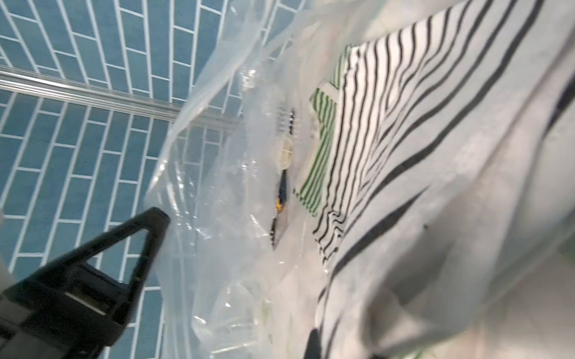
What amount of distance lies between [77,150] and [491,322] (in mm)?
809

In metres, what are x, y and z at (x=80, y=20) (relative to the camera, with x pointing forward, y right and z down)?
(0.577, -0.362, -0.267)

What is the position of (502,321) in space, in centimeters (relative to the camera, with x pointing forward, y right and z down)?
(13.1, 11.1, 6.9)

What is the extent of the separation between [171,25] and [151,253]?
47.6cm

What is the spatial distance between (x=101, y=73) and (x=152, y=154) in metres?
0.19

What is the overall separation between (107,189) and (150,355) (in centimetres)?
33.7

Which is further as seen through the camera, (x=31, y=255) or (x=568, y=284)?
(x=31, y=255)

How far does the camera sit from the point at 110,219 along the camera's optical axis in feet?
2.23

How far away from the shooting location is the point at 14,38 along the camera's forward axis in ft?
2.05

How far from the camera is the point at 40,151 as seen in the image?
688 millimetres

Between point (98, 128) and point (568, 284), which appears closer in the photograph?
point (568, 284)

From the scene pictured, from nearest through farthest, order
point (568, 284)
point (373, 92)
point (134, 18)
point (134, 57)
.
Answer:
point (568, 284) < point (373, 92) < point (134, 18) < point (134, 57)

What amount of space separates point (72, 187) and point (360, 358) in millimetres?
762

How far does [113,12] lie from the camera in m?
0.56

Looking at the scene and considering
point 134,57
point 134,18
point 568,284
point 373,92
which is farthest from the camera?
point 134,57

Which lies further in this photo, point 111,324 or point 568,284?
point 111,324

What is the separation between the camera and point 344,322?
0.08 metres

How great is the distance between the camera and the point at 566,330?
10.6 centimetres

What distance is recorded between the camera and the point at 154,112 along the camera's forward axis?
77.6 cm

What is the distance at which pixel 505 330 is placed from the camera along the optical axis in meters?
0.13

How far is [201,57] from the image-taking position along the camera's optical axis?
64.1cm

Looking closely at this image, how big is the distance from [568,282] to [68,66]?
0.86 metres

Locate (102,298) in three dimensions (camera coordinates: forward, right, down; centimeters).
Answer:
(22.7, -12.7, 7.8)
